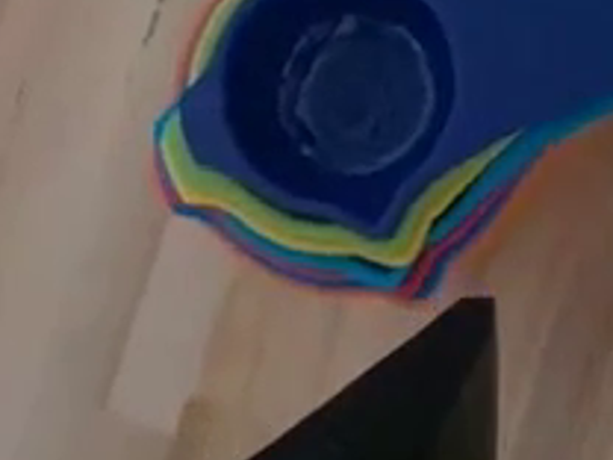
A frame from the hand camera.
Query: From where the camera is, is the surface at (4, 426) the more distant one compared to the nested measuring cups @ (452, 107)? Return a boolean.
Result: true
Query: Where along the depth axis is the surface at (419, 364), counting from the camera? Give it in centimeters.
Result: approx. 8.5 cm
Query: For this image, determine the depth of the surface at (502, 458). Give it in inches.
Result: approx. 10.1 in
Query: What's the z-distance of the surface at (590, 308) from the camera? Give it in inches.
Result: approx. 9.8 in
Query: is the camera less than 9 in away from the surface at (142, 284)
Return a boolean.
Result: false
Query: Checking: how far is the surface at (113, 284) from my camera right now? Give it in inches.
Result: approx. 11.7 in
